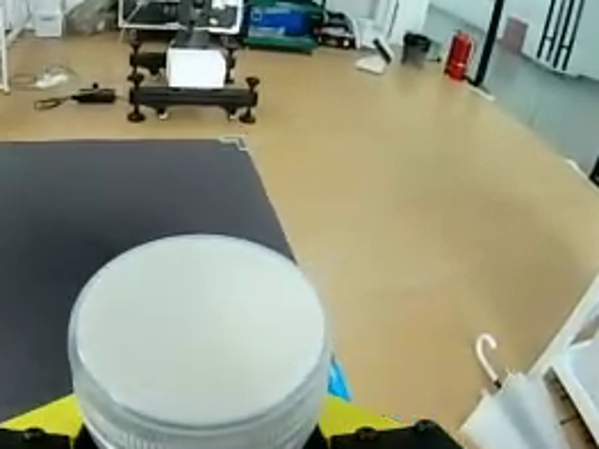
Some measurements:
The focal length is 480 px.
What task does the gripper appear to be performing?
The gripper appears to be holding or handling a round container with a white top.
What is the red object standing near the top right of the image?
It appears to be a fire extinguisher.
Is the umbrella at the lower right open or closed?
It is closed.
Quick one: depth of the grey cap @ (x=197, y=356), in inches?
2.8
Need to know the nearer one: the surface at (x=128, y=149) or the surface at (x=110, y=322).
surface at (x=110, y=322)
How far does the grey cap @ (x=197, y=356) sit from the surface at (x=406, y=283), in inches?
68.3
